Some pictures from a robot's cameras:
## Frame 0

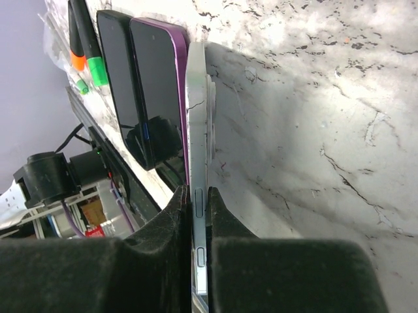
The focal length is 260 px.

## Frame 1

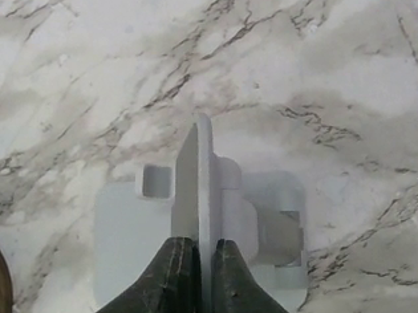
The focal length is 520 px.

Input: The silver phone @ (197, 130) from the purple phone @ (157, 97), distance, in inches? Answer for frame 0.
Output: 4.4 in
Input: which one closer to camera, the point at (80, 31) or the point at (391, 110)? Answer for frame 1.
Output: The point at (391, 110)
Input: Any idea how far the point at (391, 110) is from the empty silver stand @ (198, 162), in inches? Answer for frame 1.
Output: 5.2 in
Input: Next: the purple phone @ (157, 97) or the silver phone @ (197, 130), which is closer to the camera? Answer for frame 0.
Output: The silver phone
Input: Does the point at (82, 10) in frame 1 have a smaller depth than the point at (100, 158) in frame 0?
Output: Yes
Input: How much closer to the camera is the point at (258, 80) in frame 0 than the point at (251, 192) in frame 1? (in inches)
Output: 5.5 in
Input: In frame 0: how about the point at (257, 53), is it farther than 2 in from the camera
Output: Yes
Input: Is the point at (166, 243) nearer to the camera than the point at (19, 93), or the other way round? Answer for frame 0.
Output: The point at (166, 243)
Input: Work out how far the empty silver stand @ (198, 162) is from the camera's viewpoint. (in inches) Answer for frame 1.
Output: 5.9 in
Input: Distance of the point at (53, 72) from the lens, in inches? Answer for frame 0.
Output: 24.4 in
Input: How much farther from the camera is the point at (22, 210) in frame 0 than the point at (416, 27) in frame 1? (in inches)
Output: 8.8 in
